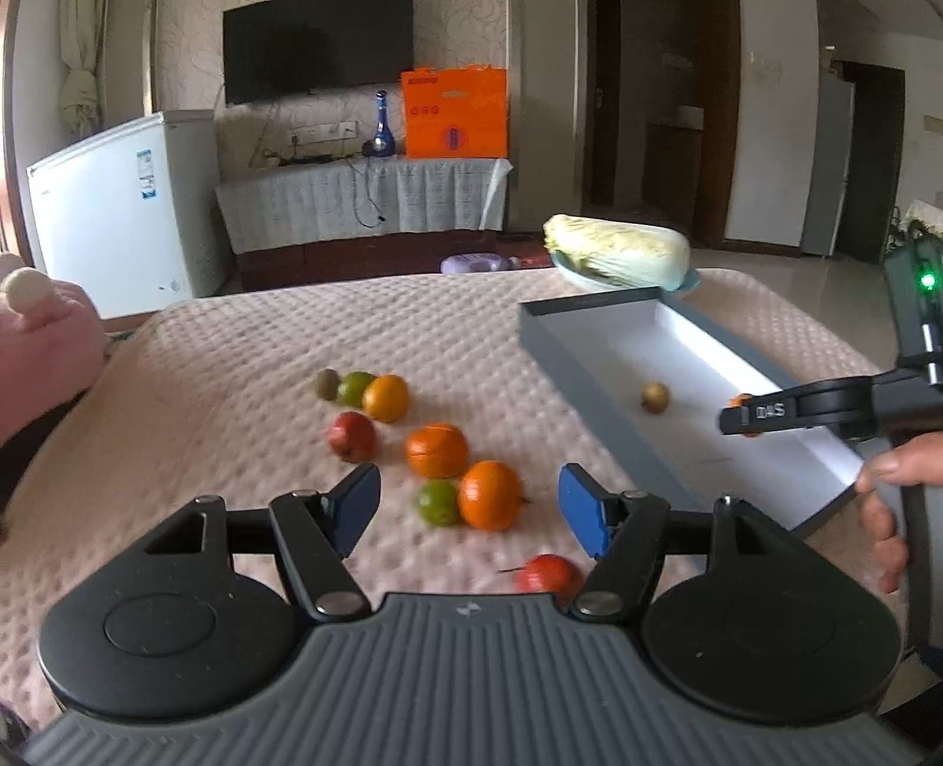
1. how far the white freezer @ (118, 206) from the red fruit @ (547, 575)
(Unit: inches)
Roughly 75.9 inches.
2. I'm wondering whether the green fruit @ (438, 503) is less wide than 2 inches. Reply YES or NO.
YES.
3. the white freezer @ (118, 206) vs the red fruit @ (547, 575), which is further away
The white freezer.
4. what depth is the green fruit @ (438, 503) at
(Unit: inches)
Roughly 9.4 inches.
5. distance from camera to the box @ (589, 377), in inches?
Roughly 11.8 inches.
